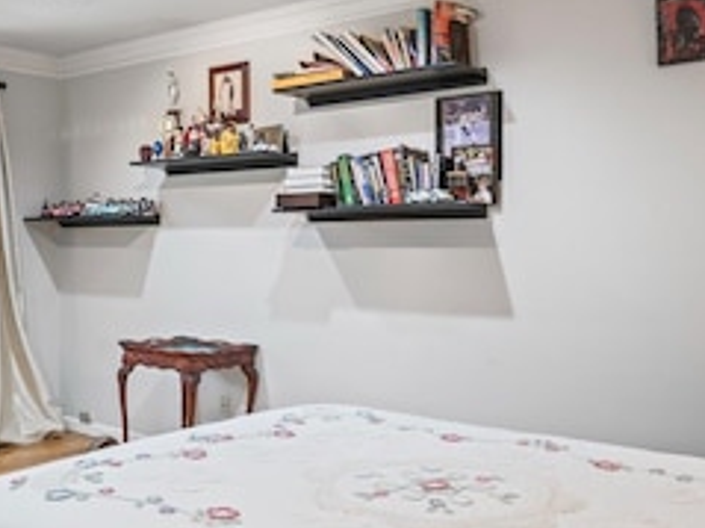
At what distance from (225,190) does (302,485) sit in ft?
9.45

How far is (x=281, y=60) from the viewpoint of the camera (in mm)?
4589

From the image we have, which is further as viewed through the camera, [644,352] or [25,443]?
[25,443]

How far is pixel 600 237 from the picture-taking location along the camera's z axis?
3.82m

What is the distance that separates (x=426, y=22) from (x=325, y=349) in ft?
5.23

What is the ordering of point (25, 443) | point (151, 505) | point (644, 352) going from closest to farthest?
point (151, 505)
point (644, 352)
point (25, 443)

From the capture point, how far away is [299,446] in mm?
2521

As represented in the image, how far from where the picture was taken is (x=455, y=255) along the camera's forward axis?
4135 mm

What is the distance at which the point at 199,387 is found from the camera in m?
4.77

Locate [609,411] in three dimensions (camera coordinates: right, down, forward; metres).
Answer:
(0.95, 0.58, 3.81)

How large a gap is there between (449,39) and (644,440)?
1.77 meters

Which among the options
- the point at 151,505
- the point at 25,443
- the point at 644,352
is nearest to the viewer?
the point at 151,505

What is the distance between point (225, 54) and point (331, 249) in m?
1.25

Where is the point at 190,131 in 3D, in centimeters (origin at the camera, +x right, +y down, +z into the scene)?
(-89, -71, 471)

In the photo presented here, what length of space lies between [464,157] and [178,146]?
155 centimetres

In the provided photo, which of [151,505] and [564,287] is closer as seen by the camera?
[151,505]

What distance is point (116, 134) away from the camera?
17.2 feet

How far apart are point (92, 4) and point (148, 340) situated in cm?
184

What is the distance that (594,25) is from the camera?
3.83 m

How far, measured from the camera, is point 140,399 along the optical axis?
5092mm

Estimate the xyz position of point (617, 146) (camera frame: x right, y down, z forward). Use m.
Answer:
(0.98, -0.46, 3.79)

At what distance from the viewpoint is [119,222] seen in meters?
5.09
